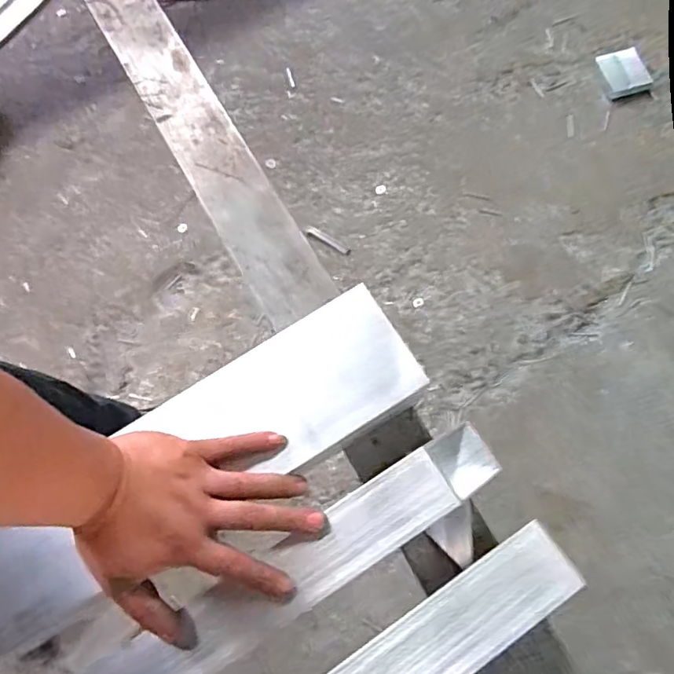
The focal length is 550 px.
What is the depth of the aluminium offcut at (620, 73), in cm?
113.0
